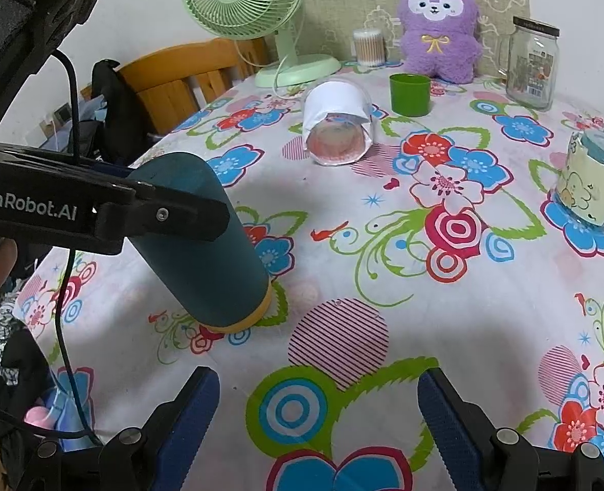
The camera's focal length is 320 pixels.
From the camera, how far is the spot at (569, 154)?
18.7 cm.
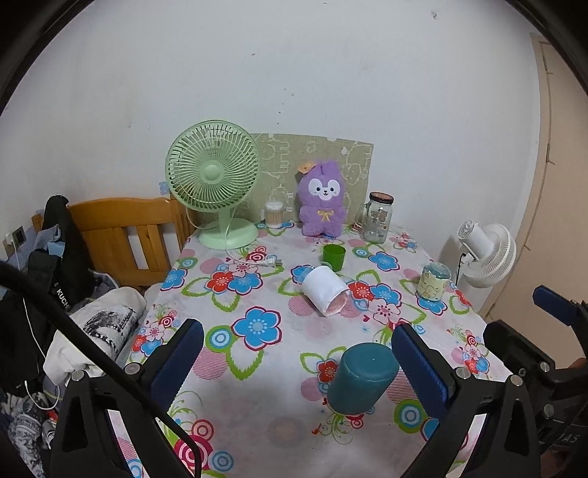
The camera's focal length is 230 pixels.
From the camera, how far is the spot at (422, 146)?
63.4 cm.
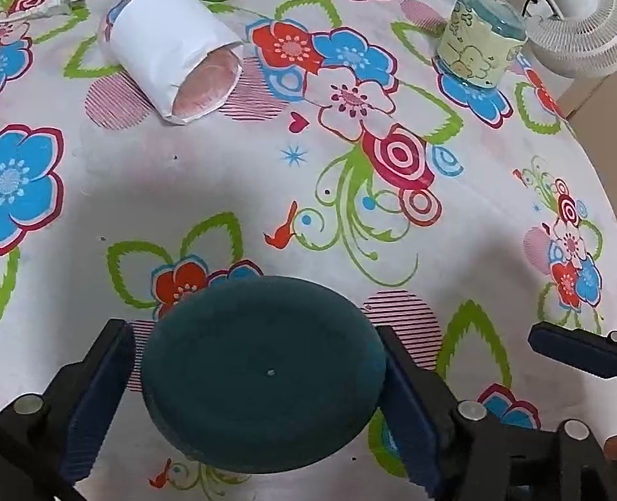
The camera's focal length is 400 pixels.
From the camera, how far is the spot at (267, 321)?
9.5 cm.
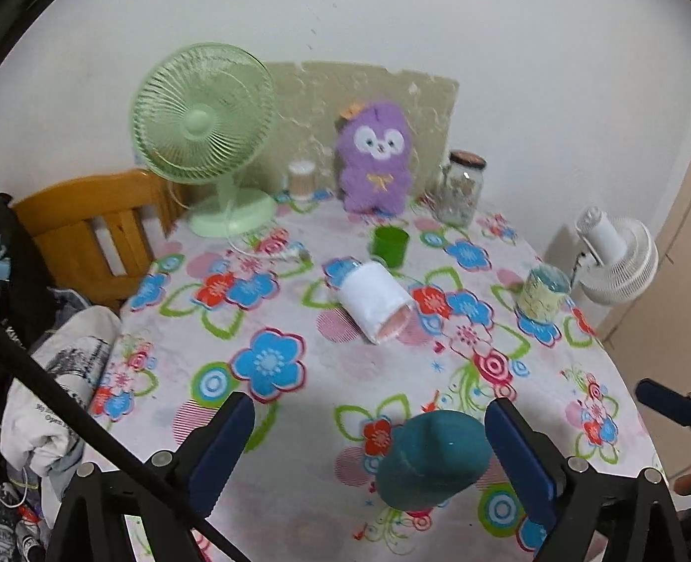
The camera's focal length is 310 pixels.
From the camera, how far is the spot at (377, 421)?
26.9 cm.
